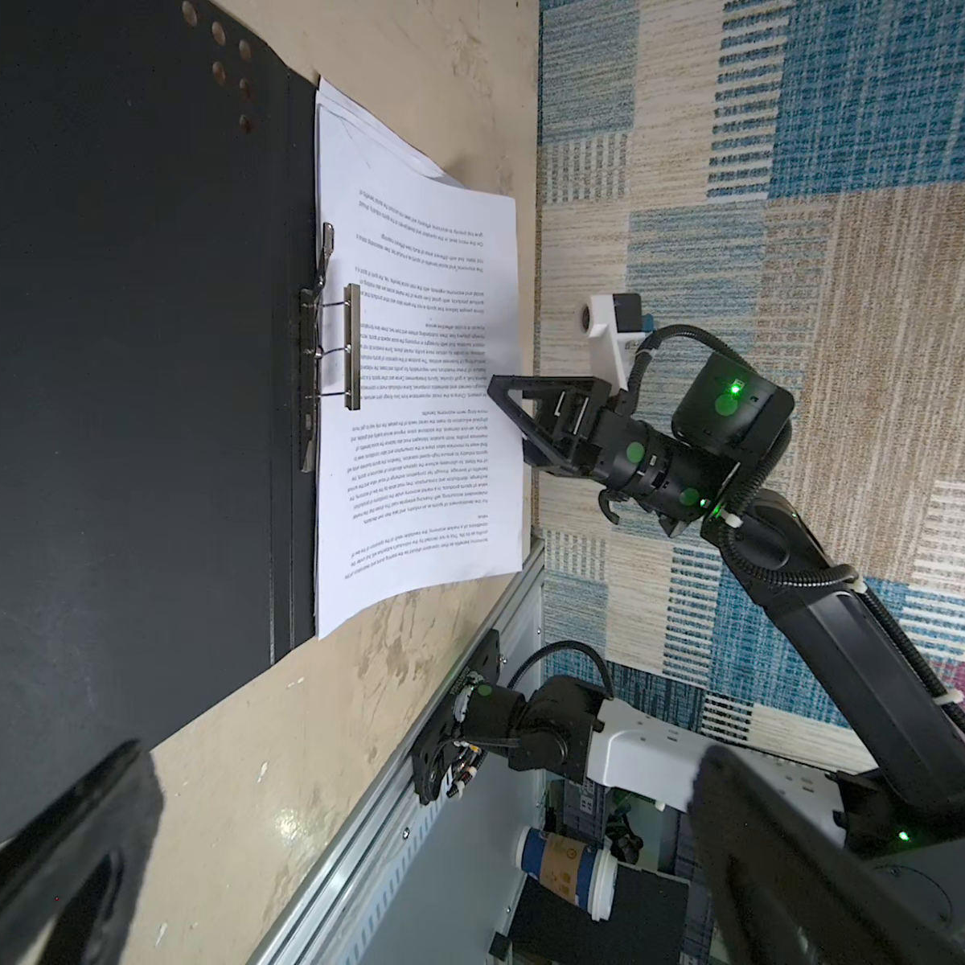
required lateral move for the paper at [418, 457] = left
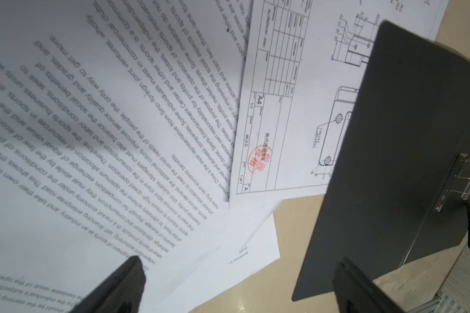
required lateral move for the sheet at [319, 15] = right
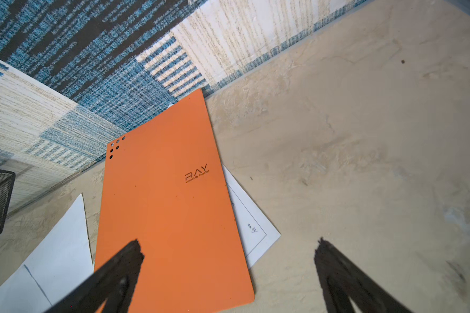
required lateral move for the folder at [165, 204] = left
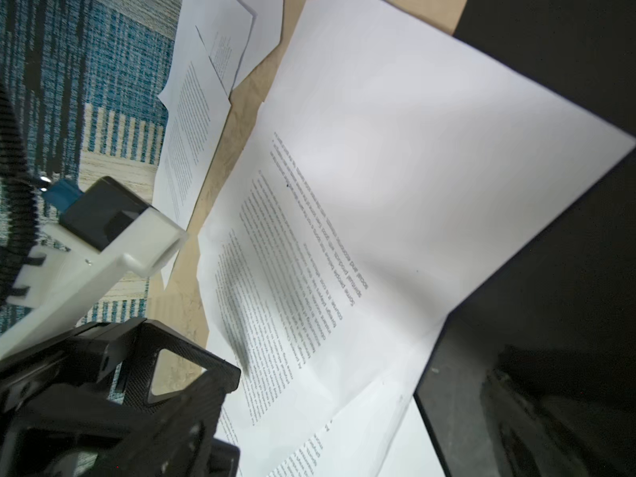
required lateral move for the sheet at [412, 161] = right
